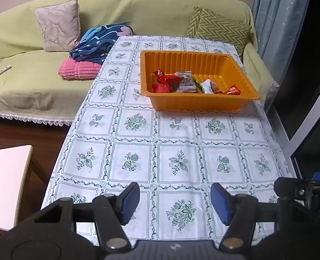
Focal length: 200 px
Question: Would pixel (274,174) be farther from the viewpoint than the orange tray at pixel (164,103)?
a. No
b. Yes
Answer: a.

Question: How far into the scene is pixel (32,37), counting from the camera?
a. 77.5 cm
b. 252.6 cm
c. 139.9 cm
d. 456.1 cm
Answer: c.

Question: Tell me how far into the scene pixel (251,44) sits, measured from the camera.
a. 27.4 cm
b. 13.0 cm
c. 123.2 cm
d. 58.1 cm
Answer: c.

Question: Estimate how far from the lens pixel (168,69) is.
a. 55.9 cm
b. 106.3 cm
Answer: a.

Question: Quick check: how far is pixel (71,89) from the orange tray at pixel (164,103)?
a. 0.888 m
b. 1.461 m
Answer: a.

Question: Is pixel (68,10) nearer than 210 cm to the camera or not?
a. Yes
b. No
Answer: a.

